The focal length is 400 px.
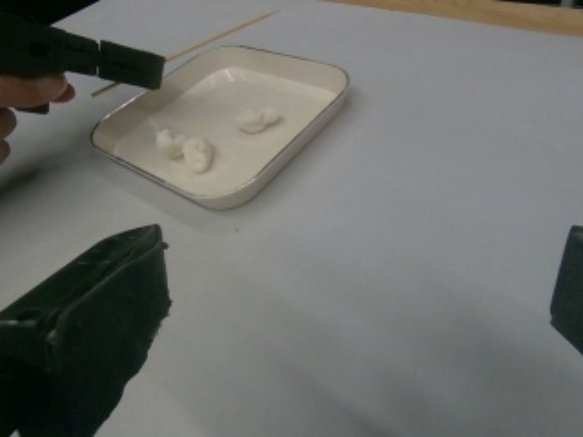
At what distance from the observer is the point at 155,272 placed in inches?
3.15

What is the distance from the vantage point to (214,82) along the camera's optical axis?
1.122 ft

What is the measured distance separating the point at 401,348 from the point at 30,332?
0.468 ft

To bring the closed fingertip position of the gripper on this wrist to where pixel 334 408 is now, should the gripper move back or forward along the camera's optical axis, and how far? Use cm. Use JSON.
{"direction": "forward", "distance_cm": 4.4}

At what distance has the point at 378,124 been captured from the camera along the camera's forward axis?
0.877ft

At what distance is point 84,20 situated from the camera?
51.1cm

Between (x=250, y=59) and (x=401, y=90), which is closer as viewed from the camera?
(x=401, y=90)

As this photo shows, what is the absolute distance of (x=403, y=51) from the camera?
12.81 inches

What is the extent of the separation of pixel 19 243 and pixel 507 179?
29.5 centimetres

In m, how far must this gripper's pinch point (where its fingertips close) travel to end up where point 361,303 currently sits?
0.080

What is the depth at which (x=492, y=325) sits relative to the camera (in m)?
0.164

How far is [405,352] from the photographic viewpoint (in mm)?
164

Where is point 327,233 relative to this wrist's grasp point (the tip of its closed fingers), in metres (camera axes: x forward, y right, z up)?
(0.102, 0.003, -0.002)

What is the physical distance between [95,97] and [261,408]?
323 mm

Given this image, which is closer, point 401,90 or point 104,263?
point 104,263

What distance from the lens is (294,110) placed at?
0.292 meters

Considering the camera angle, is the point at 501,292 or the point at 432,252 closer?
the point at 501,292

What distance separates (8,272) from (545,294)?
0.287 metres

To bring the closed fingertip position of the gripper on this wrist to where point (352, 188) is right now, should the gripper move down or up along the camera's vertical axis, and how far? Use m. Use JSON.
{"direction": "up", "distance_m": 0.024}

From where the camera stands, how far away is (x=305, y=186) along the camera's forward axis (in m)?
0.241

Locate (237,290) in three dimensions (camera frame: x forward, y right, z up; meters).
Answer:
(0.201, -0.027, -0.036)

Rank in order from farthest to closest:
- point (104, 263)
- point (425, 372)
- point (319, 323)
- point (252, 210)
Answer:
point (252, 210)
point (319, 323)
point (425, 372)
point (104, 263)

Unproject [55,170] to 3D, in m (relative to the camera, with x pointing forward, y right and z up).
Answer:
(0.302, -0.173, 0.036)

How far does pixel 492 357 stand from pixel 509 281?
0.039 metres

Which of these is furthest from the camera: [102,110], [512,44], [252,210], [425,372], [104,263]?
[102,110]

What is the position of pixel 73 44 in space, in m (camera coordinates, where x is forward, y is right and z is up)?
(0.237, -0.126, 0.101)

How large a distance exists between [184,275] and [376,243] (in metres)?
0.102
